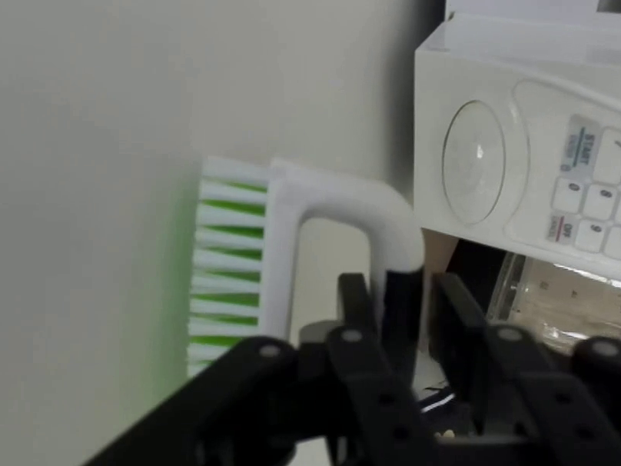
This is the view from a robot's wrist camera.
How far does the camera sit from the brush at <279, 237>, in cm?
15.8
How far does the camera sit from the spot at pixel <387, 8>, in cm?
25.2
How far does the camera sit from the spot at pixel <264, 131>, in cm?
19.4
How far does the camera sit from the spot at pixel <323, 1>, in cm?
20.6
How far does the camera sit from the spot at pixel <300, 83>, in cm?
20.6
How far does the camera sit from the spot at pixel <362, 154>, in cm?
26.8
